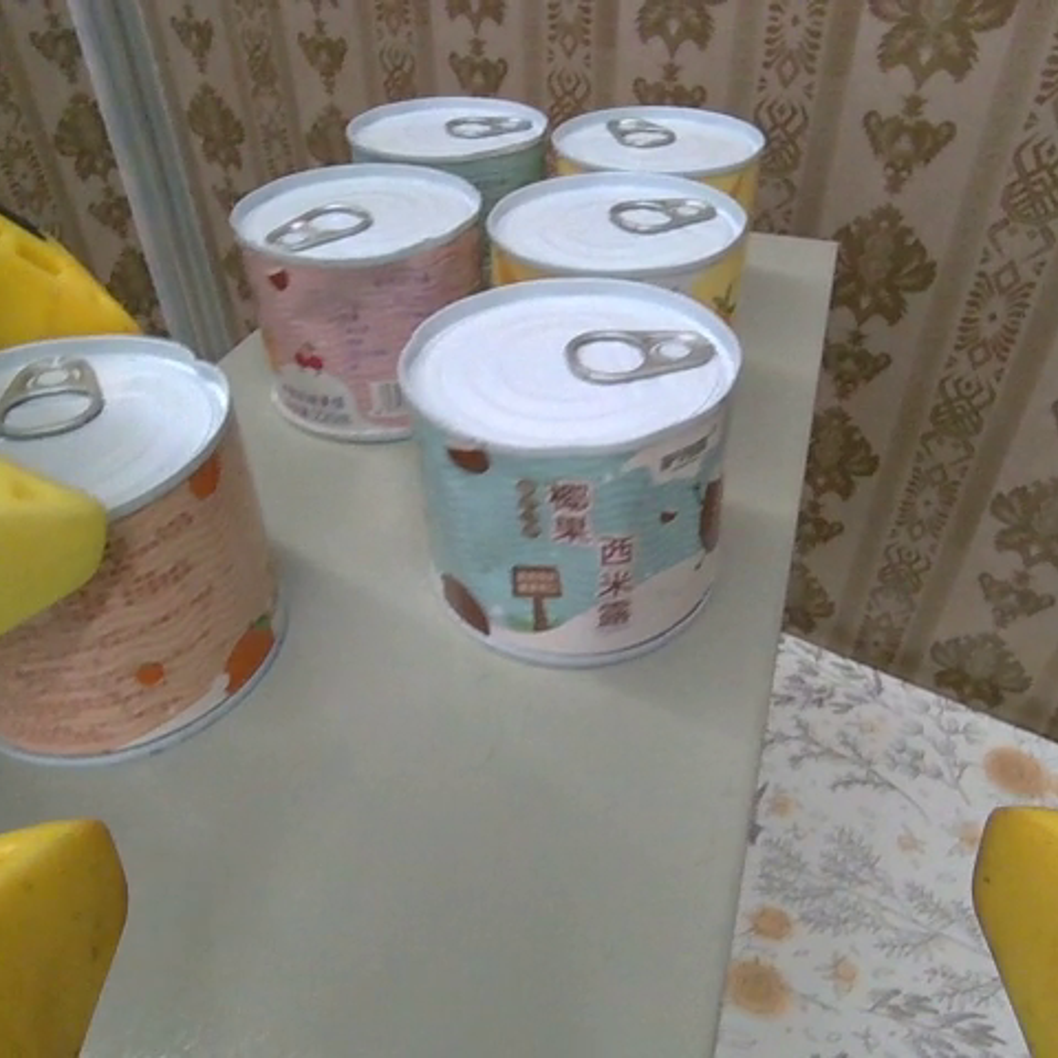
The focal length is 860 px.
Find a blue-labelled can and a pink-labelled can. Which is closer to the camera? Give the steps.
Blue-labelled can: at (569, 397), depth ≈ 18.1 cm
Pink-labelled can: at (360, 252), depth ≈ 24.0 cm
Depths: 18.1 < 24.0
Answer: blue-labelled can
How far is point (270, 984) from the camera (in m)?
0.148
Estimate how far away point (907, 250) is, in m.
0.491
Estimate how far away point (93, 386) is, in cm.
18.1
